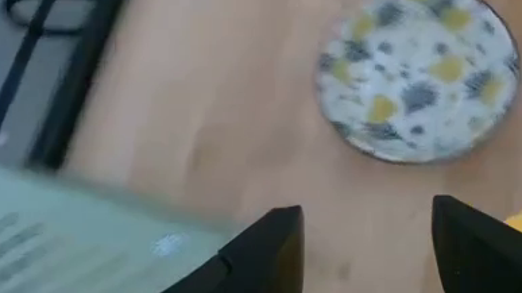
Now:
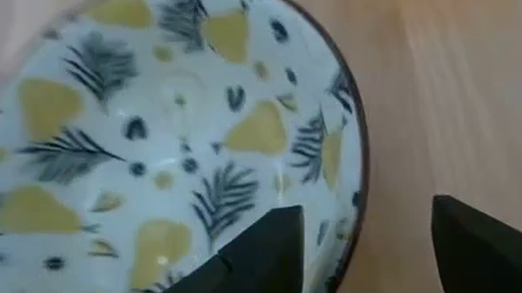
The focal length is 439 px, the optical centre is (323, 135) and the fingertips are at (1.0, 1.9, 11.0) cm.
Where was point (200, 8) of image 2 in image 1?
[448, 2]
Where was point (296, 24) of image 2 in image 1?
[498, 27]
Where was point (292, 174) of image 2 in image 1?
[460, 94]
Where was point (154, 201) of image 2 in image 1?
[382, 85]
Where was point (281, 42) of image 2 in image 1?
[485, 31]
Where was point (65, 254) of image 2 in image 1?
[346, 96]
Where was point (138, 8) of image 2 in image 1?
out of view
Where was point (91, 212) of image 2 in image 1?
[355, 80]
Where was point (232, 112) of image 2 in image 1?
[437, 55]
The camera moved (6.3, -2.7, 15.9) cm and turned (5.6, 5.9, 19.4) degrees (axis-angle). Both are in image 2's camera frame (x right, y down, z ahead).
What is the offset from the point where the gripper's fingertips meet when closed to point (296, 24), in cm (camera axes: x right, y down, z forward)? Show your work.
Match in image 1: (498, 27)
Lens distortion: small
Corrected for the turn = (498, 27) rotated by (-5.6, -5.9, -19.4) degrees = (409, 32)
Disparity in x = 409 − 296 = 113 px
Pixels from centre = 409 − 323 = 86 px
Depth = (focal length × move right − pixels from centre × move ahead) ÷ disparity = (439 × 6.3 − 86 × 15.9) ÷ 113 = (2765.7 − 1367.4) ÷ 113 = 1398.3 ÷ 113 = 12.4 cm
Right of the camera = (x − centre x) × depth ÷ focal length = (296 − 323) × 12.4 ÷ 439 = -0.8 cm
Down from the camera = (y − centre y) × depth ÷ focal length = (24 − 135) × 12.4 ÷ 439 = -3.1 cm
From the fingertips = (right, down, depth) − fingertips = (-0.8, -3.1, 12.4) − (1.0, 1.9, 11.0) = (-1.8, -5.0, 1.4) cm
Between the fingers? no
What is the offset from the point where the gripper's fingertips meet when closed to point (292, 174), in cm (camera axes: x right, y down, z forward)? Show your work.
Match in image 1: (460, 94)
Lens distortion: small
Corrected for the turn = (460, 94) rotated by (-5.6, -5.9, -19.4) degrees = (398, 102)
Disparity in x = 398 − 292 = 106 px
Pixels from centre = 398 − 323 = 75 px
Depth = (focal length × move right − pixels from centre × move ahead) ÷ disparity = (439 × 6.3 − 75 × 15.9) ÷ 106 = (2765.7 − 1192.5) ÷ 106 = 1573.2 ÷ 106 = 14.8 cm
Right of the camera = (x − centre x) × depth ÷ focal length = (292 − 323) × 14.8 ÷ 439 = -1.0 cm
Down from the camera = (y − centre y) × depth ÷ focal length = (174 − 135) × 14.8 ÷ 439 = 1.3 cm
From the fingertips = (right, down, depth) − fingertips = (-1.0, 1.3, 14.8) − (1.0, 1.9, 11.0) = (-2.0, -0.6, 3.8) cm
Between the fingers? no
